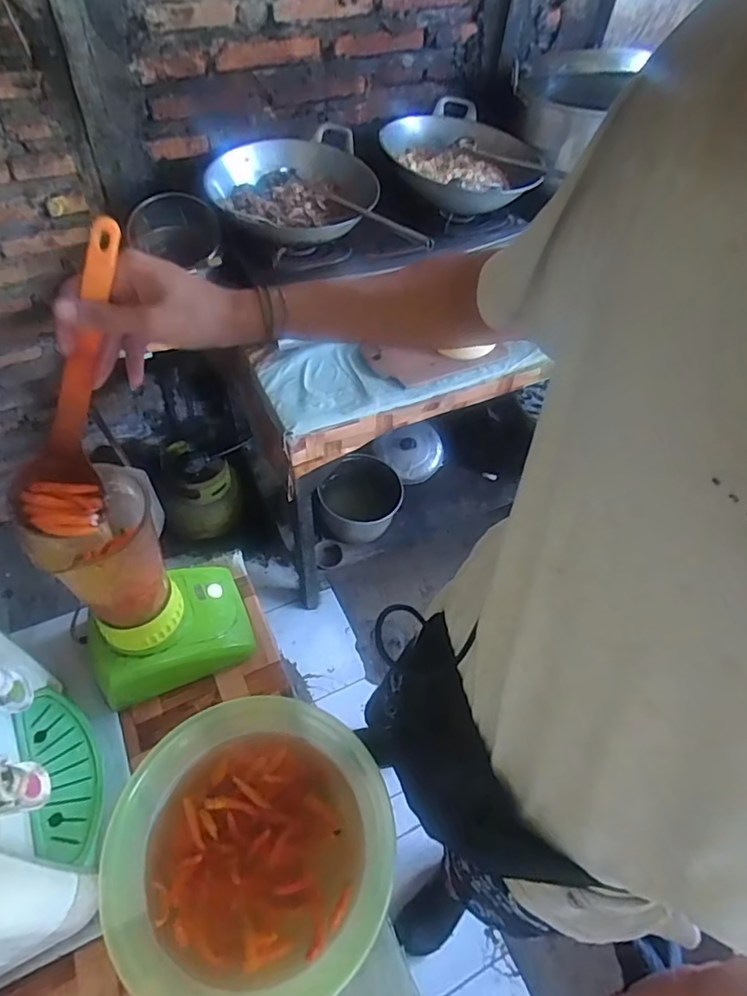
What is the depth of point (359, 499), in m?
1.56
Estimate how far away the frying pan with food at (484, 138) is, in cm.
128.9
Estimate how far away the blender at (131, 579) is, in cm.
66.7
